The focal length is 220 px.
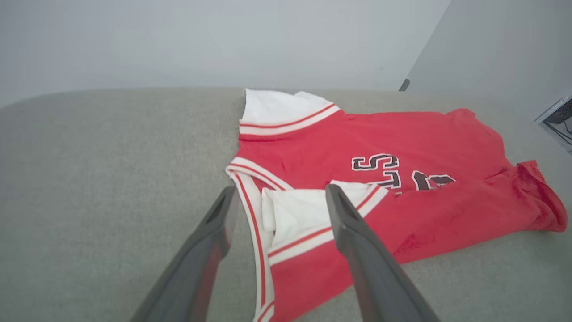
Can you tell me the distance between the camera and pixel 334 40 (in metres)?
0.522

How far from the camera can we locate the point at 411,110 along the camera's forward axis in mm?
402

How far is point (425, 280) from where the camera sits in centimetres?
21.3

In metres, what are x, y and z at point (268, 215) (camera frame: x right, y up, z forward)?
(-0.018, -0.063, 0.229)

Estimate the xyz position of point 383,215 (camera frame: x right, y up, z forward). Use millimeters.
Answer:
(106, -65, 236)

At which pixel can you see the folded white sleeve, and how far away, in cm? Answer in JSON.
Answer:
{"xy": [294, 210], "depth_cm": 22.4}

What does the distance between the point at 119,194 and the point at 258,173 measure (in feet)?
0.509

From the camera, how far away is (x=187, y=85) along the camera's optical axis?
0.524m

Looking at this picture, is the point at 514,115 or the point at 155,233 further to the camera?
the point at 514,115

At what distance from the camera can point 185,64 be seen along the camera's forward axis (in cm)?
49.2

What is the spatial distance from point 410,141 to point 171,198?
0.335 m

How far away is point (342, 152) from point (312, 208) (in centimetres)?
10.3

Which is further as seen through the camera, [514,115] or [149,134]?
[514,115]

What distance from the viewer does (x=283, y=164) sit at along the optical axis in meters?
0.270

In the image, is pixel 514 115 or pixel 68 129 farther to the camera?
pixel 514 115

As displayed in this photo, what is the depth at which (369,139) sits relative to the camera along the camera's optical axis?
1.049ft

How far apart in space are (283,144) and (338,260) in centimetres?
15.5

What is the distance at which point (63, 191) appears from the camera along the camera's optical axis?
23.4 centimetres
